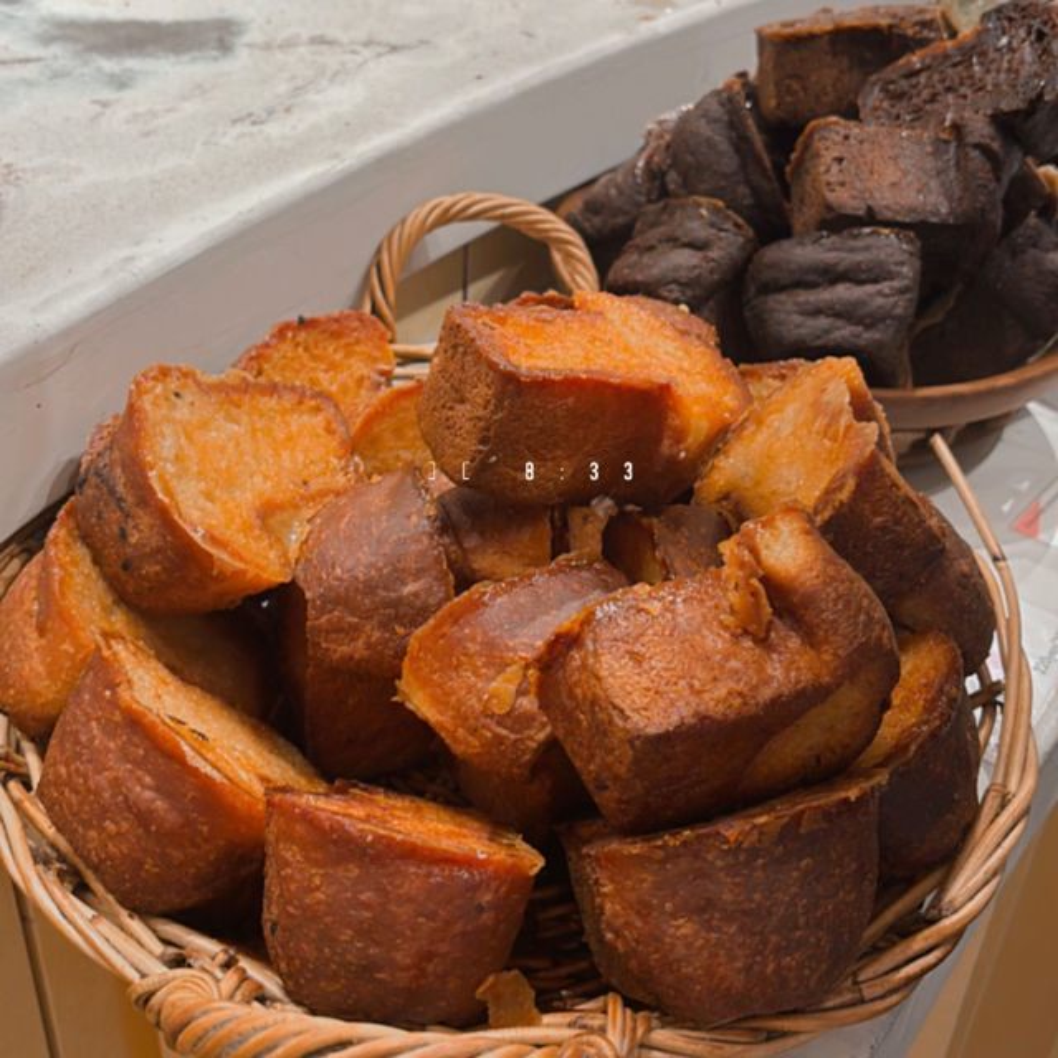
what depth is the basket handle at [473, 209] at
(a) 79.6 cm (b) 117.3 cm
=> a
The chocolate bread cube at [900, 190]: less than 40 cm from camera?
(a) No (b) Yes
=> a
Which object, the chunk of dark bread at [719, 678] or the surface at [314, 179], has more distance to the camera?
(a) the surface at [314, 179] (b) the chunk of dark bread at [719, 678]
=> a
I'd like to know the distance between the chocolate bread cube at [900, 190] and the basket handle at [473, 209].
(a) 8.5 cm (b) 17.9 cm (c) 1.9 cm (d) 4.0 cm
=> b
